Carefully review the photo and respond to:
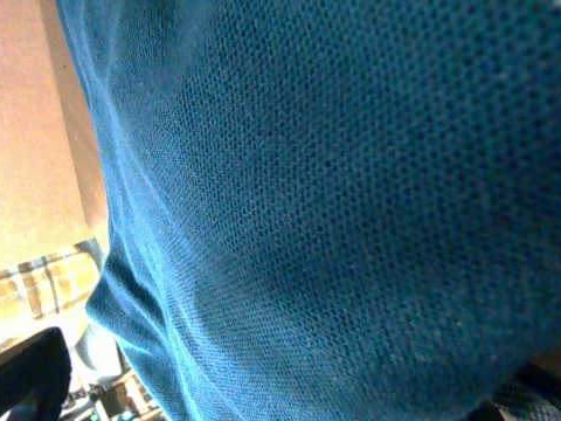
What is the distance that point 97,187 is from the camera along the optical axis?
0.36 meters

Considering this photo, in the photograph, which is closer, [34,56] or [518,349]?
[518,349]

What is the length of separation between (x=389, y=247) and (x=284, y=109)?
31 millimetres

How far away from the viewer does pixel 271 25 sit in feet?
0.21

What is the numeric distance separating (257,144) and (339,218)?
0.02 m

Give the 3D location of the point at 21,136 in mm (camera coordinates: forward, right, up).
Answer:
(354, -254, 73)

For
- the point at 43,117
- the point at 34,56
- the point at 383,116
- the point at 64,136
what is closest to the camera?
the point at 383,116

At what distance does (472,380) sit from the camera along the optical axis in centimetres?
6.8

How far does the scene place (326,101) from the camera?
6.5 centimetres

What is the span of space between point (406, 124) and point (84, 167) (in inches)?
15.04

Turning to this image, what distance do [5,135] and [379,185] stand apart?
0.40m

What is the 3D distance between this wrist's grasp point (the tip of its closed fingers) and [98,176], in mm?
305

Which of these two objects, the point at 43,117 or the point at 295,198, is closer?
the point at 295,198

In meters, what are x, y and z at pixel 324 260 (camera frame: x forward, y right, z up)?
(0.073, 0.008, -0.009)

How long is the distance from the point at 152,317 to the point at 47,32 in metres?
0.28

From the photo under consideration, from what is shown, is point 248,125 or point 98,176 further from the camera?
point 98,176

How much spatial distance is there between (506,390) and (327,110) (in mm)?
62

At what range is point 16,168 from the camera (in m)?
0.37

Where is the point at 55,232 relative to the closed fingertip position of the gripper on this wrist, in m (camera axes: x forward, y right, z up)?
(0.346, -0.265, 0.008)

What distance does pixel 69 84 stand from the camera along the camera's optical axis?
318 mm

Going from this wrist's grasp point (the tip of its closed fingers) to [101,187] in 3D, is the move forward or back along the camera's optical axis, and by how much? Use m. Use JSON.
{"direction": "forward", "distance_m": 0.257}

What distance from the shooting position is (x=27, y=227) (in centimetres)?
41.1

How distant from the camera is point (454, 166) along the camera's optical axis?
0.184 ft

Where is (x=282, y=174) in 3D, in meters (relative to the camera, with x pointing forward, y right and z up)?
(0.073, 0.000, 0.007)

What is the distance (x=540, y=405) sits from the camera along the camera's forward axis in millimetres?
65

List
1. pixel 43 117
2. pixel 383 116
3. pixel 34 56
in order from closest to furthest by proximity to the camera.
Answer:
pixel 383 116 → pixel 34 56 → pixel 43 117

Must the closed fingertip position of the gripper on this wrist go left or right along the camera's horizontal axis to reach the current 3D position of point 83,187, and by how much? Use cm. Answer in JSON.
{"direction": "left", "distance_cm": 21.1}
